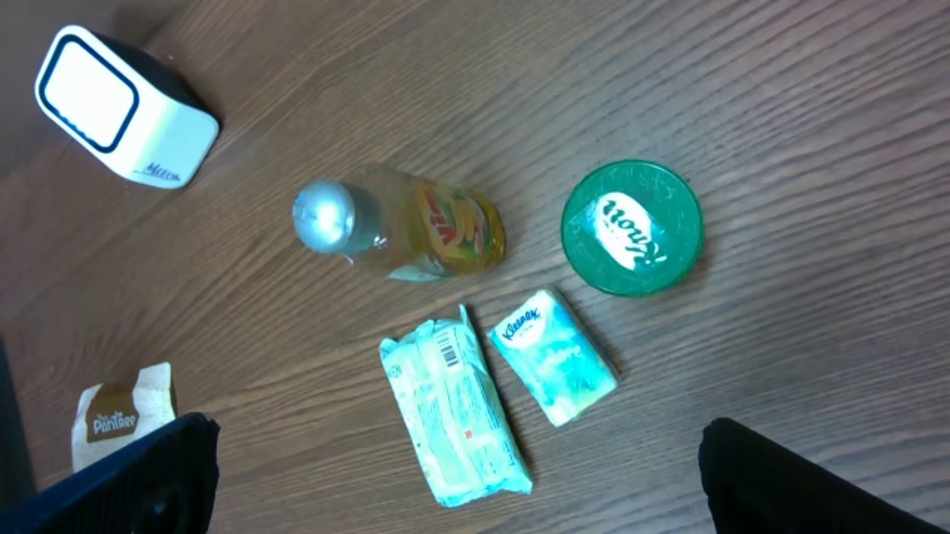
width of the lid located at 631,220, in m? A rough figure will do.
About 0.06 metres
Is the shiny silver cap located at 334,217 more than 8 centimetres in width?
No
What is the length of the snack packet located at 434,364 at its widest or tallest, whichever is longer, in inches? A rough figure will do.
About 5 inches
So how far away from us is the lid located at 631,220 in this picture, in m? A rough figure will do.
About 0.22 metres
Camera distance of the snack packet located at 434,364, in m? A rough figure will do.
About 0.34 metres
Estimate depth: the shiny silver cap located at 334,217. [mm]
About 196 millimetres
